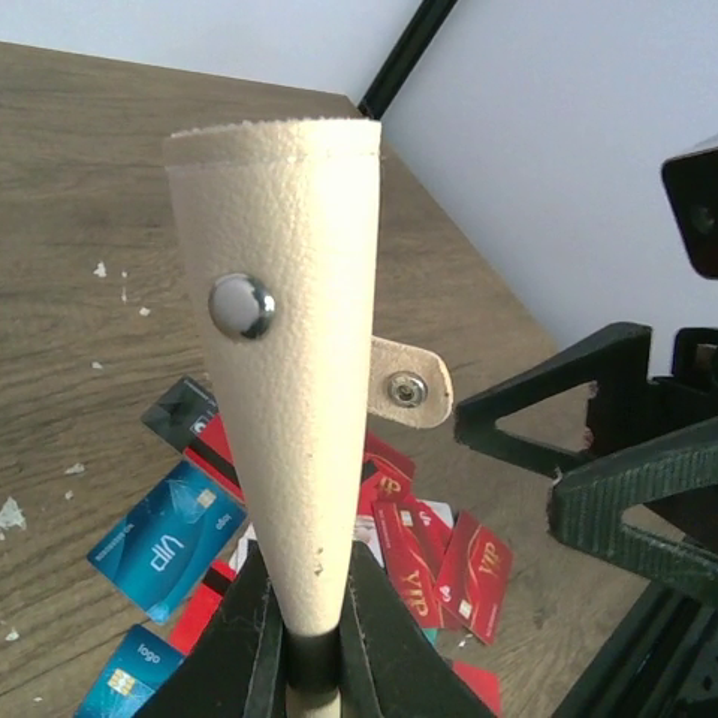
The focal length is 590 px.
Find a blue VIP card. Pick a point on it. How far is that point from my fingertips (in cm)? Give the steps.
Where the fingertips would meet: pixel (311, 577), depth ≈ 9.5 cm
Blue VIP card: pixel (160, 549), depth ≈ 32.5 cm
Forward = object depth - fingertip depth = 32.5 - 9.5 = 23.0 cm
Right of the fingertips ≈ -8.2 cm
Down from the fingertips ≈ 6.8 cm
Distance = √(forward² + right² + down²) = √(23.0² + (-8.2)² + 6.8²) = 25.3 cm
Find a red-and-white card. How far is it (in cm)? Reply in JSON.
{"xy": [476, 564], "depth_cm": 42.8}
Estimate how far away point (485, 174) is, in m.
0.781
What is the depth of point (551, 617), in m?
0.435
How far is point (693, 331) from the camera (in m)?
0.214
